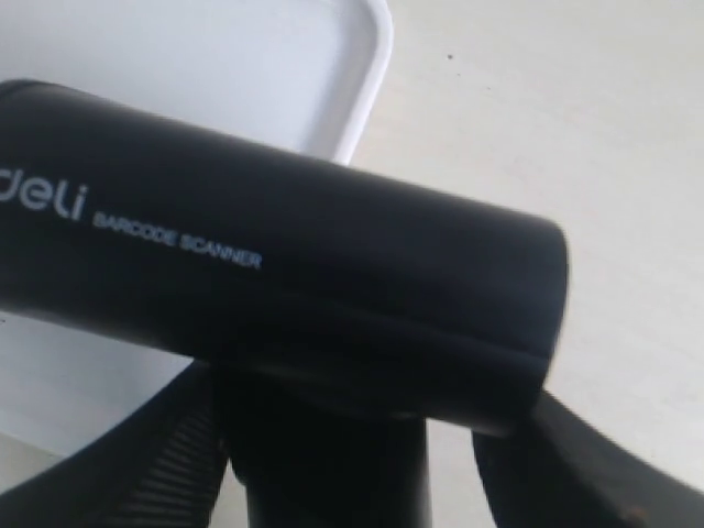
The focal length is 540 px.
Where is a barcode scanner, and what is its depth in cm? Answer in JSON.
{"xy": [177, 237], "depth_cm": 7.7}
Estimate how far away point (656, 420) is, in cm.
19.8
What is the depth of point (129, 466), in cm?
7.4
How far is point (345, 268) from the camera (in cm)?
7.8
